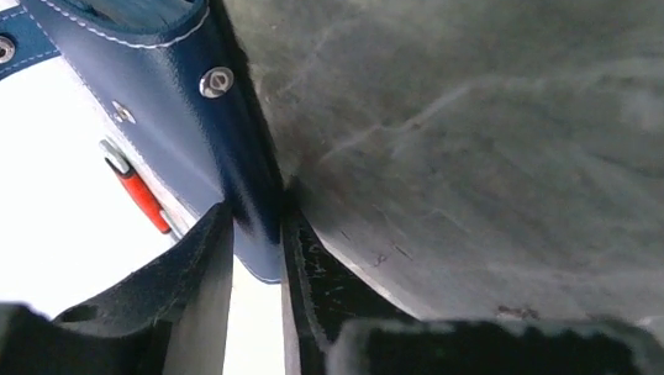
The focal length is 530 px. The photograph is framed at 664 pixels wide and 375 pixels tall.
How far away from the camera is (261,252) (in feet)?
0.52

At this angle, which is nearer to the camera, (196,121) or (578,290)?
(578,290)

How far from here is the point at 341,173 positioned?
10.7 centimetres

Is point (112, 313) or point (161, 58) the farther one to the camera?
point (161, 58)

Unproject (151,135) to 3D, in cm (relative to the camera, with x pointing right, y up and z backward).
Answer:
(-5.1, 1.5, -14.7)

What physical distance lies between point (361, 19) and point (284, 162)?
0.218 ft

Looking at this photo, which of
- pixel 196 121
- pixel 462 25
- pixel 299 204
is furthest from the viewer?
pixel 299 204

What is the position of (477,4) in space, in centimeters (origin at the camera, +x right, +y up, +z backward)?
(1.4, 1.8, -5.2)

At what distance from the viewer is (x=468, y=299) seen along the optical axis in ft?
0.34

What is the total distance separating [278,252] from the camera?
156 millimetres

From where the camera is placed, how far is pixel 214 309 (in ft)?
0.35

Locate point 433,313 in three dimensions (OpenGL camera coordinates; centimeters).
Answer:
(2.3, -2.9, -12.6)

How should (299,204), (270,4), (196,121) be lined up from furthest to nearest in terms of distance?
(299,204) → (196,121) → (270,4)

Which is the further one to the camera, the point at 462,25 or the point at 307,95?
the point at 307,95

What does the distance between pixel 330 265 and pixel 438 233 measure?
0.80 inches

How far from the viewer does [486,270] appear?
0.298 ft

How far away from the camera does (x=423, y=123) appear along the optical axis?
73mm

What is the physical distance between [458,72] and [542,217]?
2.2cm

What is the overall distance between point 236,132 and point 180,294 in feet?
0.14

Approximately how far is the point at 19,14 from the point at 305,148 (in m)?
0.11

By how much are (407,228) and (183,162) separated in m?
0.07

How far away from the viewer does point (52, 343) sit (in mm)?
39

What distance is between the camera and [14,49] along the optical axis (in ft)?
0.51
